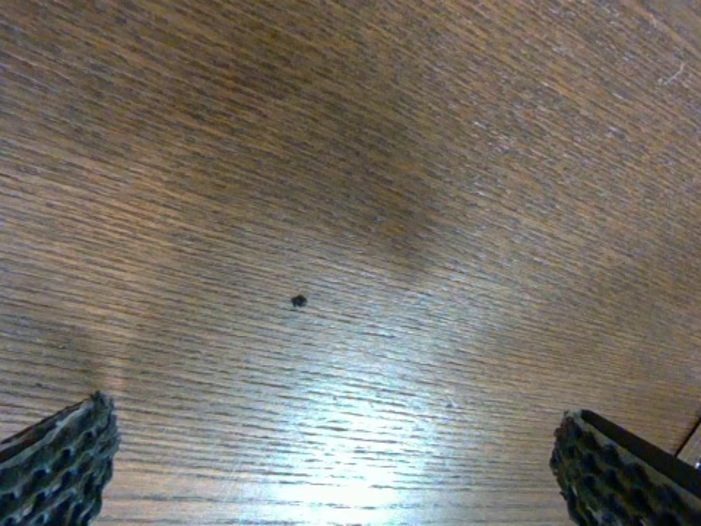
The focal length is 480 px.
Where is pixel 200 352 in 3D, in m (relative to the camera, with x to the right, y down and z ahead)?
(-0.034, 0.020, 0.106)

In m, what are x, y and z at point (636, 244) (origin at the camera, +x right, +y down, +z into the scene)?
(0.081, -0.005, 0.134)

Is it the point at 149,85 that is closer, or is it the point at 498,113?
the point at 149,85

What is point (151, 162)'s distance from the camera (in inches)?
3.58

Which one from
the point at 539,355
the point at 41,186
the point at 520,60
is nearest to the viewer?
the point at 41,186

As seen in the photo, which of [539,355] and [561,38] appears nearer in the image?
[561,38]

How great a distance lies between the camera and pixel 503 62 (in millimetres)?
106

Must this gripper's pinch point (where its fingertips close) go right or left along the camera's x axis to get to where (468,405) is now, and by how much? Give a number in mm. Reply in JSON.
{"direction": "right", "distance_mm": 35}

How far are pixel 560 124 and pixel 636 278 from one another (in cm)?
5.5

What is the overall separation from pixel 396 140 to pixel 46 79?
68 millimetres

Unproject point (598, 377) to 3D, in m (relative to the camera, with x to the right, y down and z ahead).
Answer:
(0.077, 0.036, 0.147)

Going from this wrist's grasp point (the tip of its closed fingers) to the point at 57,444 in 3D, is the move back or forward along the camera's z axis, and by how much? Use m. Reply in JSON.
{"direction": "back", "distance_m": 0.019}

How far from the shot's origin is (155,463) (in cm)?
11.1

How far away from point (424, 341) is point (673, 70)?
9.4cm

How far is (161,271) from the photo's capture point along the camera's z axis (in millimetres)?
98

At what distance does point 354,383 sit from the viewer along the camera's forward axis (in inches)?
4.73

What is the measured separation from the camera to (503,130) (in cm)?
11.1

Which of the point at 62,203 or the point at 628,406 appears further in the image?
the point at 628,406

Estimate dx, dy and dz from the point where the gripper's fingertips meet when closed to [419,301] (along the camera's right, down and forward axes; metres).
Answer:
(0.019, -0.024, 0.024)

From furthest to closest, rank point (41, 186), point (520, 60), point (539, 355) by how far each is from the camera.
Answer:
point (539, 355), point (520, 60), point (41, 186)

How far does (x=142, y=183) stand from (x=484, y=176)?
7.6cm

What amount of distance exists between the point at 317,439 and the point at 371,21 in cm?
9.9

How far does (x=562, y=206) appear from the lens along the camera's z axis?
4.83 inches

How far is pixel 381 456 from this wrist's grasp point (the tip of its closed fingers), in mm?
42

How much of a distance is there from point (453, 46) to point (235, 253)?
2.53 inches

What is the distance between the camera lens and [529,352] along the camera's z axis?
13.5cm

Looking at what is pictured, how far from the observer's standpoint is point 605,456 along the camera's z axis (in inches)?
3.30
